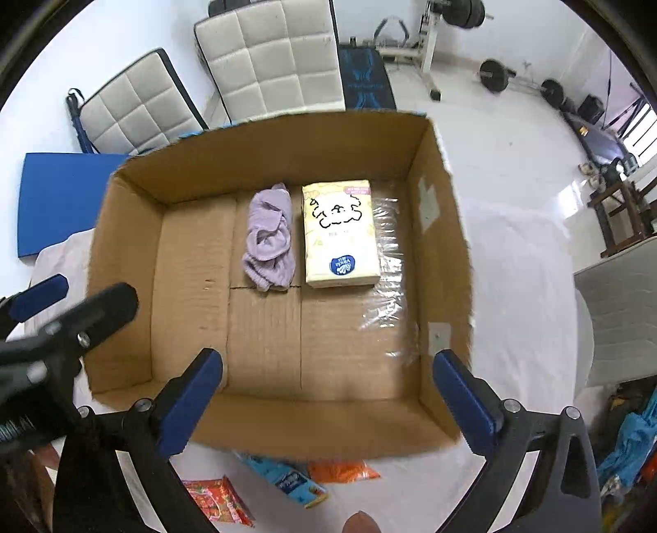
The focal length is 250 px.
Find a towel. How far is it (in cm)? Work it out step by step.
Pixel: (270, 242)
Edges: (264, 189), (270, 288)
Apparent size = sqrt((270 - 264)^2 + (288 - 189)^2) = 99 px
True size: about 10.6 cm
Distance from the camera = focal length * true size / apparent size = 250 * 10.6 / 99 = 26.8 cm
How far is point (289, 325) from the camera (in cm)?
26.6
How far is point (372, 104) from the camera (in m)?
1.097
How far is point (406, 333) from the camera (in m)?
0.251
